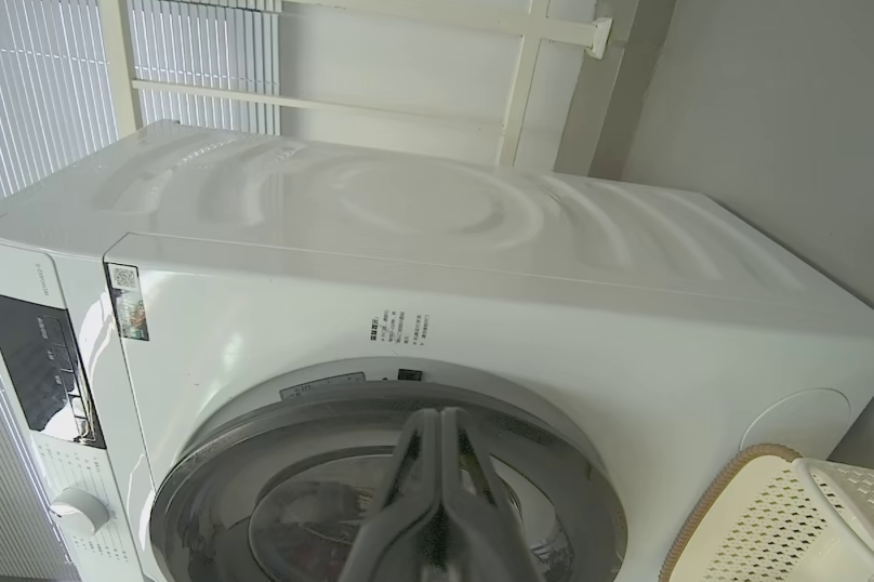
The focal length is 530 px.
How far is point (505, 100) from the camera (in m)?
1.102
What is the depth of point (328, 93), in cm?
109.6
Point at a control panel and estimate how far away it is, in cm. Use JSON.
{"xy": [35, 360], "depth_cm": 45.0}
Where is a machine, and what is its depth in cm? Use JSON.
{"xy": [488, 298], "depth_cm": 41.1}
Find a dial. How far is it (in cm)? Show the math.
Position in the image: (79, 512)
Endpoints: (59, 494), (97, 531)
Size in pixels = √((97 − 59)² + (531 − 494)²) = 53 px
Physical size ≈ 5.4 cm
Distance = focal length × physical size ÷ size in pixels = 530 × 5.4 ÷ 53 = 54.0 cm
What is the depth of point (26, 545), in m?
1.838
